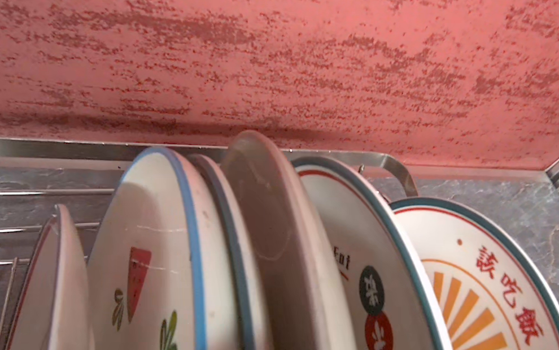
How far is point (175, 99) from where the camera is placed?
1.131 ft

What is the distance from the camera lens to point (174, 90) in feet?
1.102

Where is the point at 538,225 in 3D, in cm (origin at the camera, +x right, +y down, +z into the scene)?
(32.4, 5.9, 42.4)

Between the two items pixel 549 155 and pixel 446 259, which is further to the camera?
pixel 549 155

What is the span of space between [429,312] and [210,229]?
63mm

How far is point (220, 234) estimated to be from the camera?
0.105 meters

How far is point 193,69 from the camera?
0.322m

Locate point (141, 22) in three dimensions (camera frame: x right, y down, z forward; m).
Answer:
(-0.091, -0.097, 0.288)

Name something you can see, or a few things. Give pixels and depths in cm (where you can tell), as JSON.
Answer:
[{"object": "watermelon plate", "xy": [148, 324]}, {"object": "orange-sunburst plate", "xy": [505, 324], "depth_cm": 16.6}, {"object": "plain white plate", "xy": [282, 265]}]

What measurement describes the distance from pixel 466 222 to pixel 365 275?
0.298 feet

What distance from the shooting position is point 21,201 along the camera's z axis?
0.326 meters

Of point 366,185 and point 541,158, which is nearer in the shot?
point 366,185

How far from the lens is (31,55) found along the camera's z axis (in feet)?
0.991

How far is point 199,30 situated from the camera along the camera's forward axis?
295mm

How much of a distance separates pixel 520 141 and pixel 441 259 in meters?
0.355

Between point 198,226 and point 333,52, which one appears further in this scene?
point 333,52

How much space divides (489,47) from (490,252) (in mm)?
236

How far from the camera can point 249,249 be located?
10.2 centimetres
